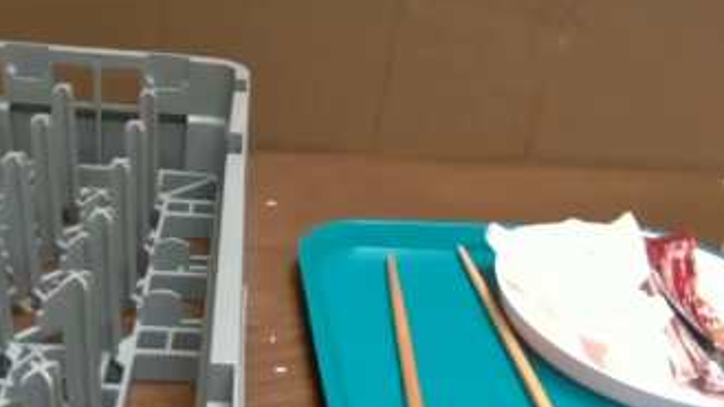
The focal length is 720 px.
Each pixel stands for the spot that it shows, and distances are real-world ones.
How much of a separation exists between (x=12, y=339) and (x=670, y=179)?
0.583 metres

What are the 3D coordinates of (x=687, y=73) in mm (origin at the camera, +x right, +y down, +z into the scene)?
(282, -112, 668)

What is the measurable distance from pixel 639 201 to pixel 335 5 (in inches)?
11.89

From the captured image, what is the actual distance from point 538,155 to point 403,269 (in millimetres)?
264

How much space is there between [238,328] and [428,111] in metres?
0.435

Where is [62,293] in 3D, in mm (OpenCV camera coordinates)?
(-109, 33, 250)

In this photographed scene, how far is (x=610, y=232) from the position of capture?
0.510 metres

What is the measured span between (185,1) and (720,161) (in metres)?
0.516

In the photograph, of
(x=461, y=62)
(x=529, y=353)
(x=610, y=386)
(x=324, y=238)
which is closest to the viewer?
(x=610, y=386)

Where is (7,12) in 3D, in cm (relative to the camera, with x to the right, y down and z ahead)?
(-27.3, -14.8, 53.1)

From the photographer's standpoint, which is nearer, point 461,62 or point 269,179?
point 269,179

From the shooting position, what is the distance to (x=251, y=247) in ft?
1.548

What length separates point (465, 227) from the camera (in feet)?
1.643

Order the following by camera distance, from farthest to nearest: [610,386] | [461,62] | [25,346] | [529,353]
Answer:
1. [461,62]
2. [529,353]
3. [610,386]
4. [25,346]

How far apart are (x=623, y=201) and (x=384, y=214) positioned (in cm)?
21.9

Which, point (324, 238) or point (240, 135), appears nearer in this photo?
point (240, 135)

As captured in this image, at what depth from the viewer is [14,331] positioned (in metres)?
0.321

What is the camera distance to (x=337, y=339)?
391 millimetres

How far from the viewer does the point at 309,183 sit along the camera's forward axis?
1.882ft

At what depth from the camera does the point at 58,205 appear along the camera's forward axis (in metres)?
0.410

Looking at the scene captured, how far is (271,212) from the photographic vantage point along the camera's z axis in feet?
1.711

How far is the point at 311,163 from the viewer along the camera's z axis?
1.986ft

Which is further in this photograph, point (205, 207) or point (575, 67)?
point (575, 67)
